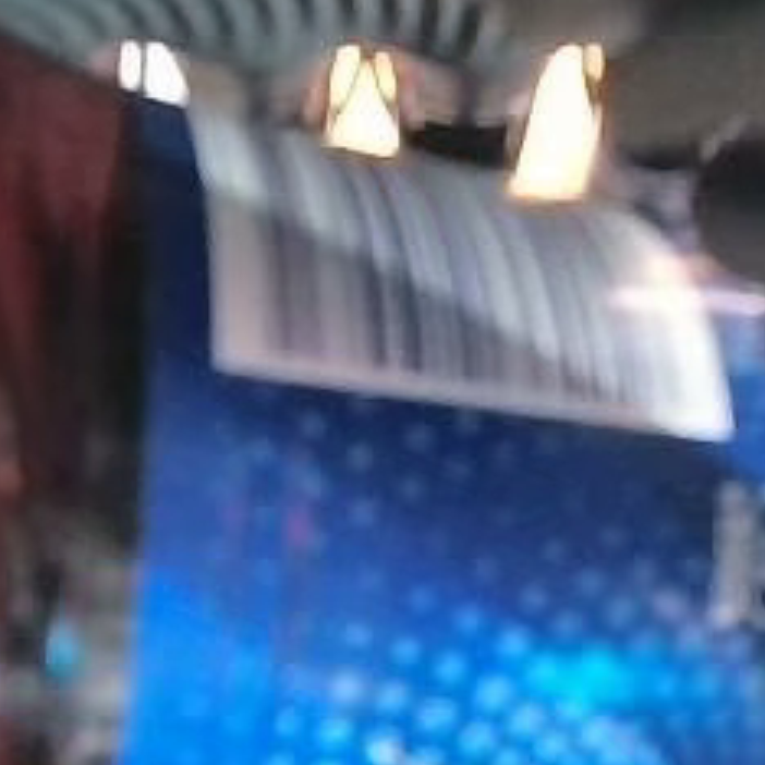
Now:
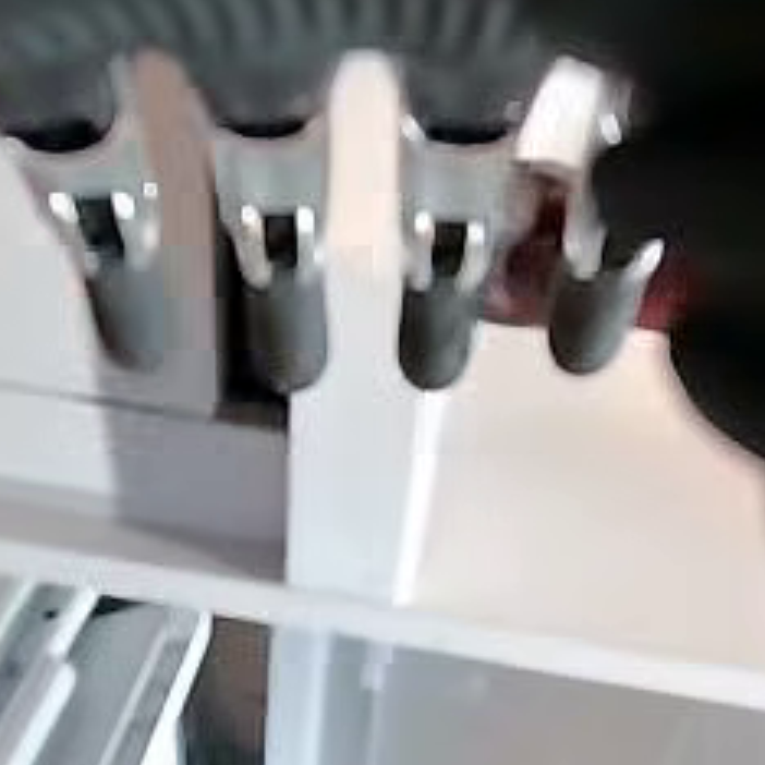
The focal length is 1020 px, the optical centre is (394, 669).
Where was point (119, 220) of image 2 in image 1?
moved
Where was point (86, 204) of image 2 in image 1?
moved
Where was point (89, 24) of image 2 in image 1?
moved
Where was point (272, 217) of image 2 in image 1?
moved
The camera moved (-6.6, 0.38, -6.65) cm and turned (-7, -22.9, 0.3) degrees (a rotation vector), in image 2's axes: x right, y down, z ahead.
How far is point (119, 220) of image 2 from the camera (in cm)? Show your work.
Match in image 1: it moved, so can't triangulate
Depth: about 13.5 cm
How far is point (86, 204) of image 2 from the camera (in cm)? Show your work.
Match in image 1: it moved, so can't triangulate
Depth: about 13.1 cm
